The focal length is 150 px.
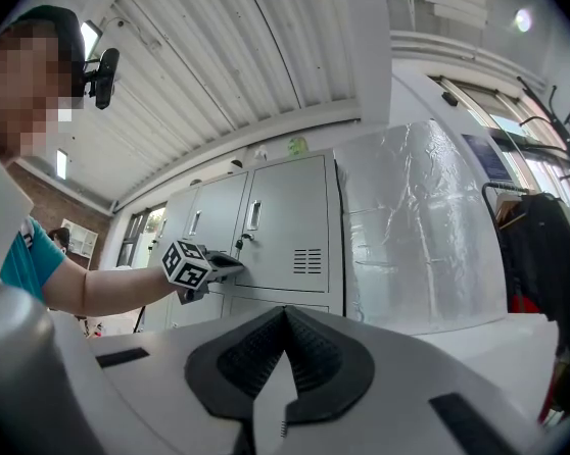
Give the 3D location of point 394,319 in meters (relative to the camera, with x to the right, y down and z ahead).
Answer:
(0.255, 0.214, 0.280)

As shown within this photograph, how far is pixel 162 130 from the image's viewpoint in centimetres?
137.1

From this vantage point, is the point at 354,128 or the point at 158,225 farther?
the point at 354,128

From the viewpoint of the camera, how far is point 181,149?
1685 millimetres

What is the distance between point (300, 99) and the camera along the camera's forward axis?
45.41 inches

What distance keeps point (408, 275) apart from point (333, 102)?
4.922 feet

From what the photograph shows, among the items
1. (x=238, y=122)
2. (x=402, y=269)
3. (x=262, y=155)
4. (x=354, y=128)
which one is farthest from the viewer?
(x=238, y=122)

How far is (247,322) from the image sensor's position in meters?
0.08

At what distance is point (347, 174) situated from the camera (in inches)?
19.29

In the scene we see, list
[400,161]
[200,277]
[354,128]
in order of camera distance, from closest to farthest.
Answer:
1. [200,277]
2. [400,161]
3. [354,128]

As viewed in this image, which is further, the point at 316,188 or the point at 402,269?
the point at 316,188

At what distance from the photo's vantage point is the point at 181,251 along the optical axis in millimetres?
262

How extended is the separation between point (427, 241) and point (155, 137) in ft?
8.47

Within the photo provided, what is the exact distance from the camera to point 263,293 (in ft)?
1.23

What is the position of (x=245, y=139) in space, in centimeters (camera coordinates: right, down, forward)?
(-38.7, -87.5, 138.5)

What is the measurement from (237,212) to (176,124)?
1749 millimetres

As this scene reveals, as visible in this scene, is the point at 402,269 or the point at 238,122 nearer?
the point at 402,269

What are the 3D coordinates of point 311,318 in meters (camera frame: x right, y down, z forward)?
(0.015, 0.053, 0.081)

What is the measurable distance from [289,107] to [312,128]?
0.989 feet

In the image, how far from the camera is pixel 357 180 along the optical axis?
1.531 ft

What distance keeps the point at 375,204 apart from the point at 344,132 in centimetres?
102.5

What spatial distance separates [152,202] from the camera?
2367mm

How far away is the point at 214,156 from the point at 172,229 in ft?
4.16
